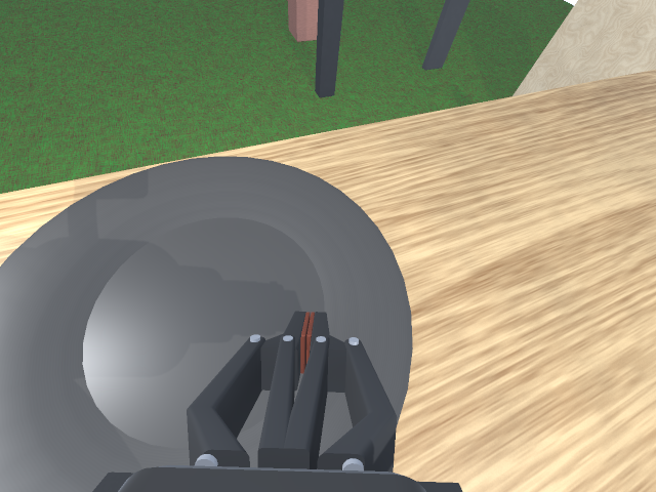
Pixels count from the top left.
(1) distance camera the plate seen at (178,312)
Tell me briefly.
Solution: Roughly 0.179 m from the viewpoint.
(2) How far back from the lens is the spot at (603,241)? Tell me briefly.
Solution: It's 0.247 m away.
(3) What is the distance between the spot at (432,197) and the plate seen at (178,312), measured point to point? Tell me briefly.
Solution: ~0.237 m
(4) Depth ordering question: the spot at (208,279) in front of the spot at (159,150) relative to the camera? Answer yes or no.
Solution: yes
(5) Which is the more distant of the spot at (601,48) and the spot at (432,197)? Tell me briefly.
Solution: Farther: the spot at (601,48)
(6) From this vantage point, how far off is the spot at (462,150)? Tell me briefly.
Solution: 0.300 m, roughly.
